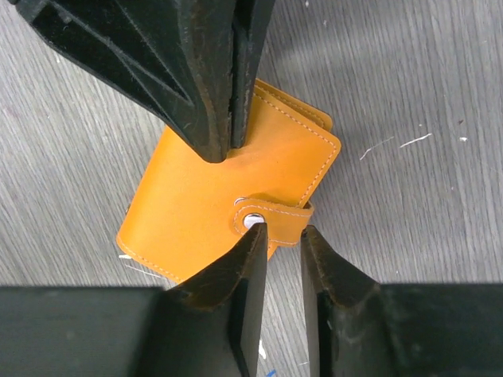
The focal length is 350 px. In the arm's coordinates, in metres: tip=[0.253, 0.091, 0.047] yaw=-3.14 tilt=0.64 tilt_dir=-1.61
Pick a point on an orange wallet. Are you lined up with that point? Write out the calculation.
Orange wallet: pixel (197, 201)
Spot straight below the gripper: (281, 221)
Error right in the image ≈ -0.040 m
Error up in the image ≈ 0.009 m
Image right, in the arm's axes = (cos(yaw), sin(yaw)) = (cos(-3.14), sin(-3.14)) = (-1.000, -0.002)
Image up, in the arm's axes = (-sin(yaw), cos(yaw)) = (0.002, -1.000)
Move = error right × image right + error up × image up = -0.040 × (-1.000, -0.002) + 0.009 × (0.002, -1.000) = (0.040, -0.009) m
Goal = tip + move = (0.253, 0.091) + (0.040, -0.009) = (0.293, 0.082) m
Length of the move = √(0.040² + (-0.009)²) = 0.041 m
Lined up (within 0.02 m)? 0.041 ≥ 0.02, so no
